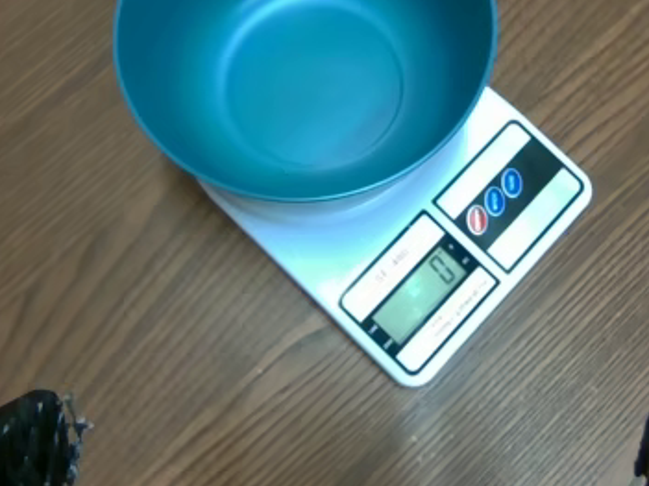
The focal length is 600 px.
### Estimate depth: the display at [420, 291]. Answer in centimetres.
30.9 centimetres

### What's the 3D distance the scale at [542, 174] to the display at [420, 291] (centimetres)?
9.3 centimetres

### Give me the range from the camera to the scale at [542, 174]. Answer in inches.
12.6 inches

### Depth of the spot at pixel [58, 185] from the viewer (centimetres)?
35.8 centimetres

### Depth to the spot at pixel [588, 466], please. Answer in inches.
11.8 inches

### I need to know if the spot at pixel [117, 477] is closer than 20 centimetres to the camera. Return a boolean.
False

